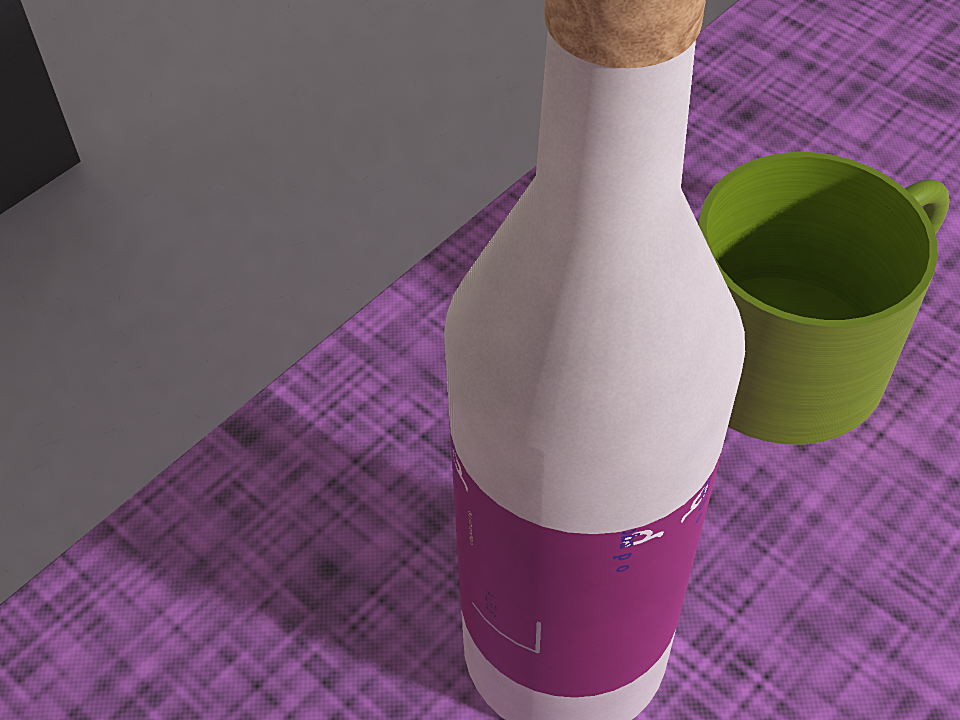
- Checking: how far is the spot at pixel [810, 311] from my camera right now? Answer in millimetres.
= 554
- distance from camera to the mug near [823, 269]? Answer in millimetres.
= 553
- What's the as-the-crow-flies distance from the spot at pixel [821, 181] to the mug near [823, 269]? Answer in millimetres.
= 51
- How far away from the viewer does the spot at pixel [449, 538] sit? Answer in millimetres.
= 494
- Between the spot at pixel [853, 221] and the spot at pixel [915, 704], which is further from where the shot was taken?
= spot at pixel [853, 221]
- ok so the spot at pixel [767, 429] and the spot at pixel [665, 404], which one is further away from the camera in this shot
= spot at pixel [767, 429]
